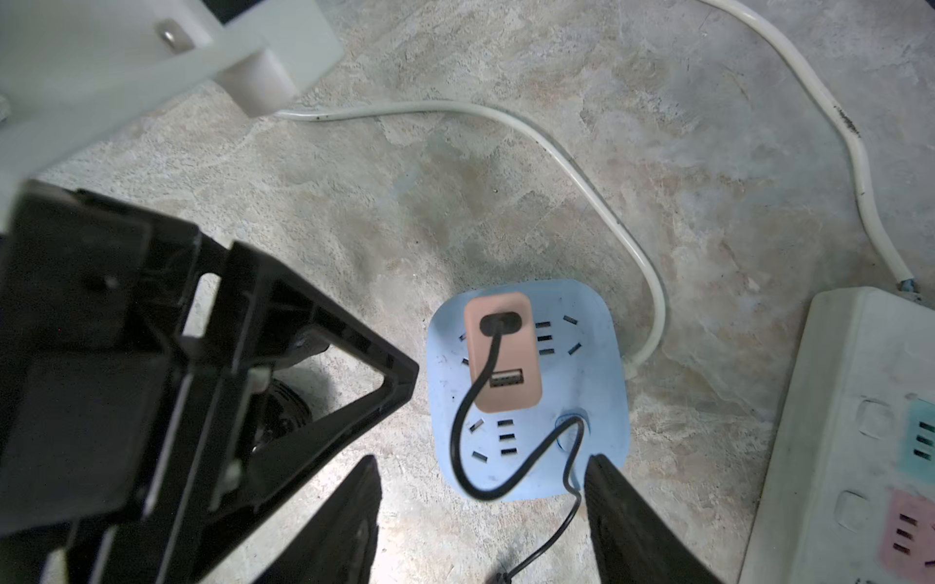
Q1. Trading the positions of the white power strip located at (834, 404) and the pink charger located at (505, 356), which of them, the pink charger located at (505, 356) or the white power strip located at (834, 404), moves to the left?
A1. the white power strip

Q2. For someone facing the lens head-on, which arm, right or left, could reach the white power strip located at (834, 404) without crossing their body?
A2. left

